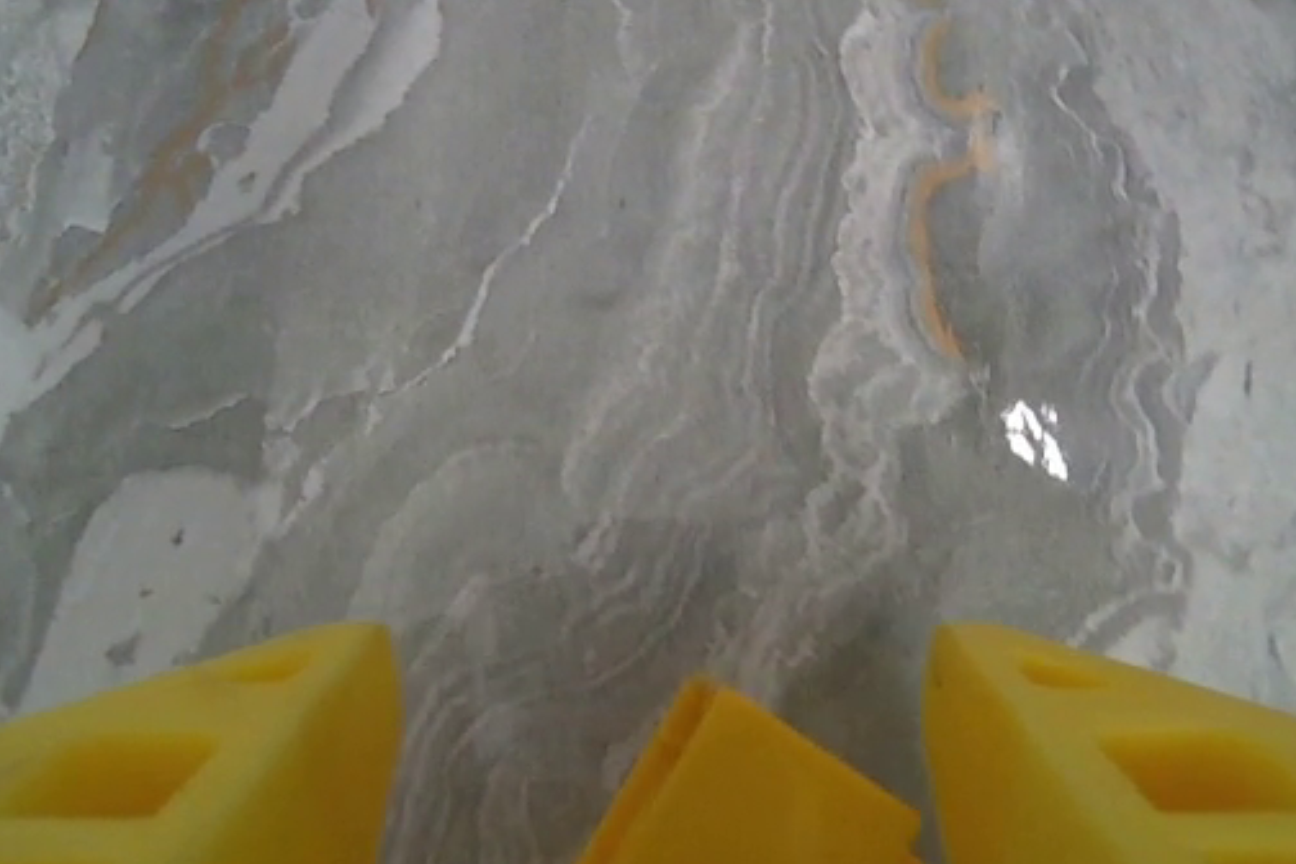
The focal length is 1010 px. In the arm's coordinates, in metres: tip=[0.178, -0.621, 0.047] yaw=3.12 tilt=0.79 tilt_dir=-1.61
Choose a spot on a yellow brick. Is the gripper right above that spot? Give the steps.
Yellow brick: pixel (736, 811)
Spot straight below the gripper: (656, 673)
Gap right in the picture: about 0.006 m
Gap up in the picture: about -0.010 m
Picture right, in the arm's axes = (cos(yaw), sin(yaw)) = (cos(3.12), sin(3.12)) = (-1.000, 0.022)
Picture up, in the arm's axes = (-sin(yaw), cos(yaw)) = (-0.022, -1.000)
Move = gap right * picture right + gap up * picture up = 0.006 * (-1.000, 0.022) + (-0.010) * (-0.022, -1.000) = (-0.006, 0.010) m
Goal = tip + move = (0.178, -0.621) + (-0.006, 0.010) = (0.172, -0.611) m
Distance to move = sqrt((-0.006)^2 + 0.010^2) = 0.012 m
Lined up (within 0.02 m)? 0.012 < 0.02, so yes
